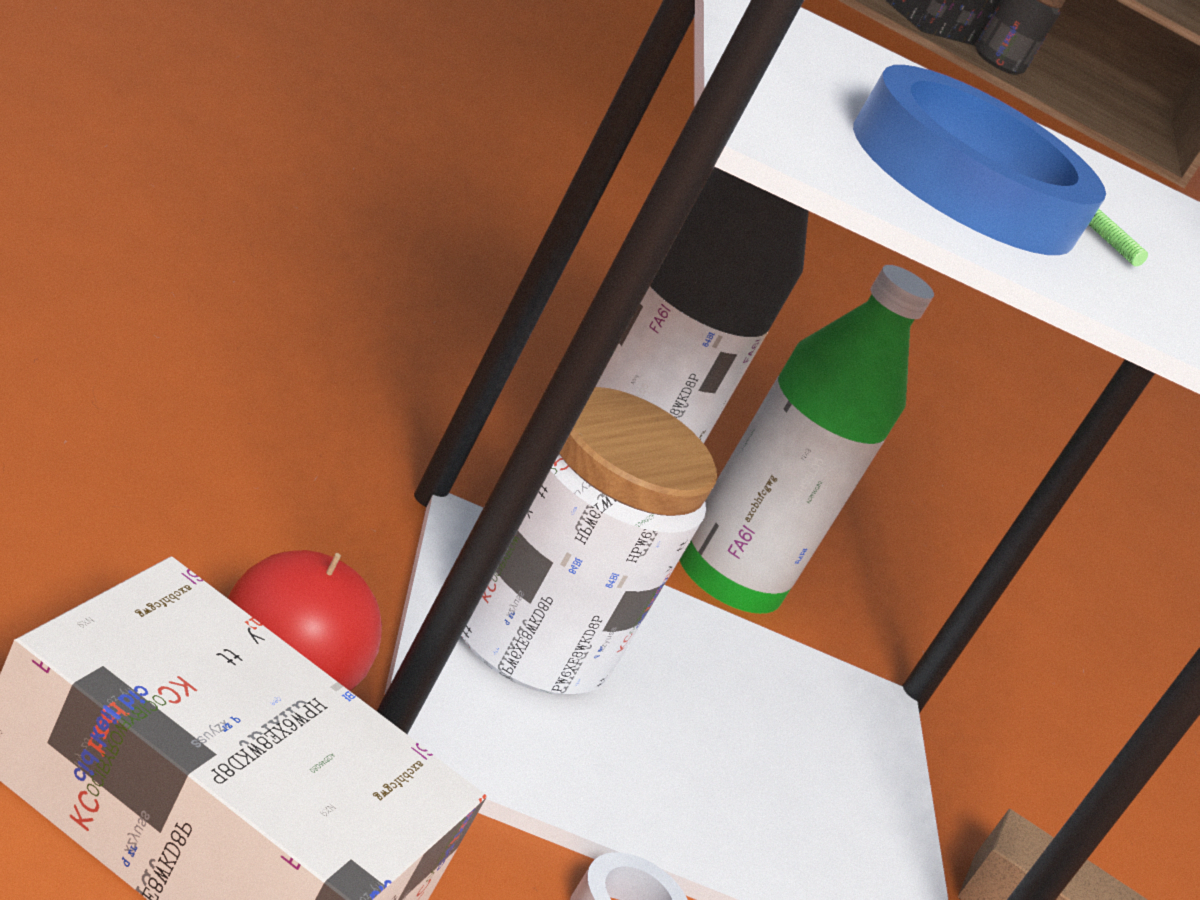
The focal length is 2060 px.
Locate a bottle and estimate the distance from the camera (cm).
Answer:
(807, 449), 107.4 cm

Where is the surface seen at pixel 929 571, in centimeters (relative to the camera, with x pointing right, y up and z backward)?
(20.2, -7.5, -126.5)

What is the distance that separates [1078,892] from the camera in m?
0.980

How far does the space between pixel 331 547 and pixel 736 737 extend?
0.714ft

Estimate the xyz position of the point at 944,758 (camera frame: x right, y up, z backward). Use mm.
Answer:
(183, -164, -1094)

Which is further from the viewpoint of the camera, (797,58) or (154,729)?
(797,58)

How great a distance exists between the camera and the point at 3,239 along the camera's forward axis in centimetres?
109.4

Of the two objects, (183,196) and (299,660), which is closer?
(299,660)

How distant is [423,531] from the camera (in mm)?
1035

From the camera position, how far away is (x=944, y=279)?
1.717m

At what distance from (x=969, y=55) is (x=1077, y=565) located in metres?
1.123

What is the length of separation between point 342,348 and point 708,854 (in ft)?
1.285

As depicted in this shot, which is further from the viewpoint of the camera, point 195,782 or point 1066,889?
point 1066,889

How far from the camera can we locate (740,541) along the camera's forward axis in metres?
1.105

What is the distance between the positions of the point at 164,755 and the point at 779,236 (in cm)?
42.9

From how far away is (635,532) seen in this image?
2.989 feet

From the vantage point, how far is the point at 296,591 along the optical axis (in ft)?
2.800

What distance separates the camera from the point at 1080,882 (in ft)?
3.242
